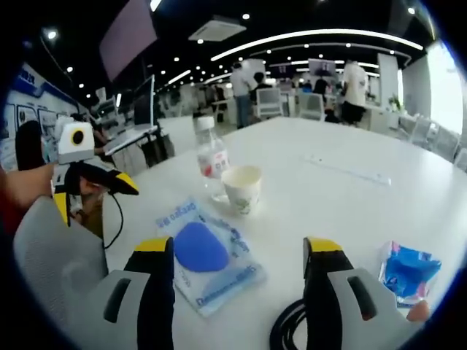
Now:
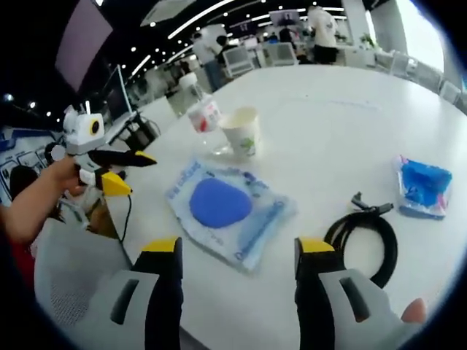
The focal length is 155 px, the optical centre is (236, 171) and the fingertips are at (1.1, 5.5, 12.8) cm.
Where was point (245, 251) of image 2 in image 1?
[206, 300]
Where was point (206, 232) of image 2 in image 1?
[179, 271]
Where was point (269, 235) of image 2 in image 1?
[232, 294]
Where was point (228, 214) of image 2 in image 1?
[204, 262]
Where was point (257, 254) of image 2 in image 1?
[216, 307]
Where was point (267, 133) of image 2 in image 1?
[267, 193]
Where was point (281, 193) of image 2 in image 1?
[257, 260]
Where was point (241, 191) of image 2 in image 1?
[222, 245]
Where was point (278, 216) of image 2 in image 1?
[246, 280]
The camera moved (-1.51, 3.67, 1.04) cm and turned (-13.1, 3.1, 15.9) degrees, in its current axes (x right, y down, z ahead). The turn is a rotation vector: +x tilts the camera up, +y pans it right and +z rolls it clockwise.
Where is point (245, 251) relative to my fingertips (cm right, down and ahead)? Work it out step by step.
Same point in image 1: (206, 300)
Lens distortion: too large to triangulate
Estimated depth ≈ 15.7 cm
Right of the camera ≈ 1.0 cm
Down from the camera ≈ 9.0 cm
From the fingertips = (right, down, depth) - fingertips = (1.0, 9.0, 15.7) - (1.1, 5.5, 12.8) = (-0.1, 3.5, 2.9) cm
Between the fingers? no
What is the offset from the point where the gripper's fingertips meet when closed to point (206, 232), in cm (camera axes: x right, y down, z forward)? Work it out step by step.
Same point in image 1: (179, 271)
Lens distortion: too large to triangulate
Estimated depth ≈ 19.6 cm
Right of the camera ≈ -4.1 cm
Down from the camera ≈ 8.3 cm
From the fingertips = (right, down, depth) - fingertips = (-4.1, 8.3, 19.6) - (1.1, 5.5, 12.8) = (-5.2, 2.8, 6.8) cm
Between the fingers? no
